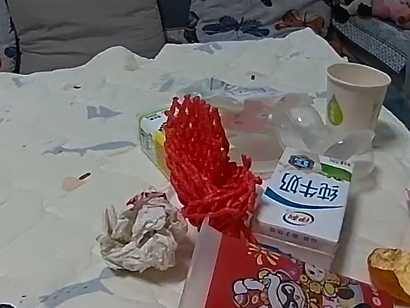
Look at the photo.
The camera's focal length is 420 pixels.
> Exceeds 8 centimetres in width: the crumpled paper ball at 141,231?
No
